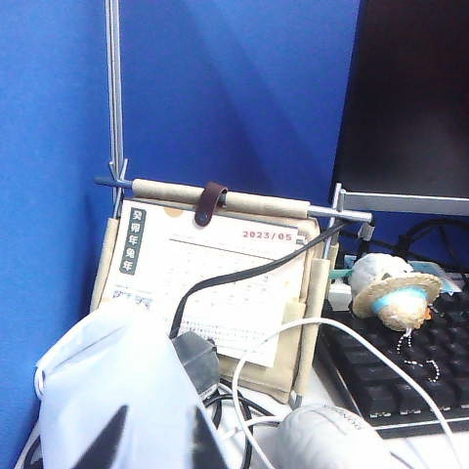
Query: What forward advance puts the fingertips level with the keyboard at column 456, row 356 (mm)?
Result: 210 mm
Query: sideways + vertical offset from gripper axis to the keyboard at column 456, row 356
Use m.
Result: Right 0.215 m / down 0.185 m
